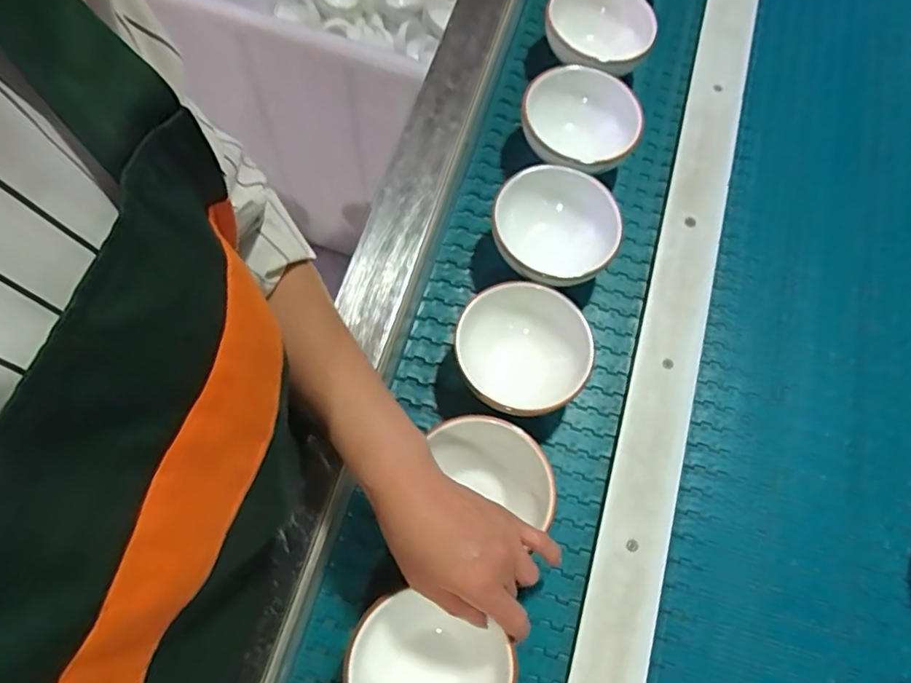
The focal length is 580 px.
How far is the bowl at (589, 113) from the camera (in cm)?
54.2
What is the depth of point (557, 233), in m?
0.48
